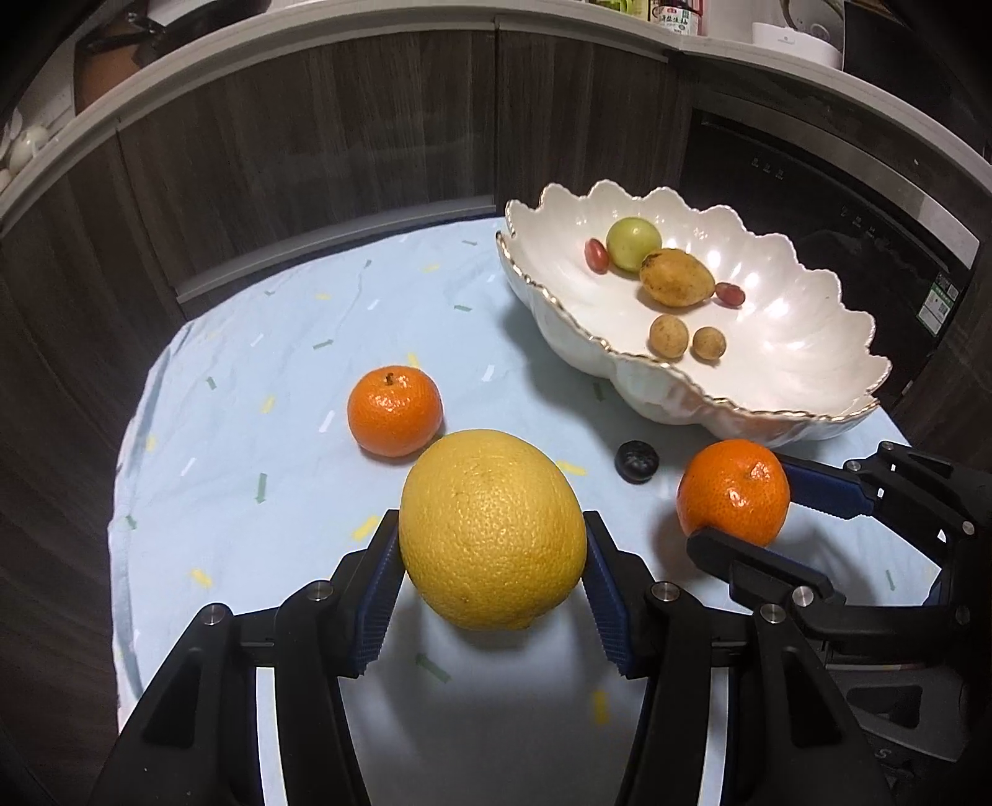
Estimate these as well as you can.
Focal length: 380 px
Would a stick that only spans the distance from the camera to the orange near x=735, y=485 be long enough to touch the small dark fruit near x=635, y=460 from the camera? no
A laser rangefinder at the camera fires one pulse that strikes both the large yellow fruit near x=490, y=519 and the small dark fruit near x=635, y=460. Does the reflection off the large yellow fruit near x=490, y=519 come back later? no
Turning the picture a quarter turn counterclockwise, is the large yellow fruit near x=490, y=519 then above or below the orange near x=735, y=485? below
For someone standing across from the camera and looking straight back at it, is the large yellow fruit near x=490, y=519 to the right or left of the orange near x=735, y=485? right
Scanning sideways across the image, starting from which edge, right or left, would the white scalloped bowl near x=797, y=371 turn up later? left
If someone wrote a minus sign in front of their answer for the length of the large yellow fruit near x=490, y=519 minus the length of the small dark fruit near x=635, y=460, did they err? yes
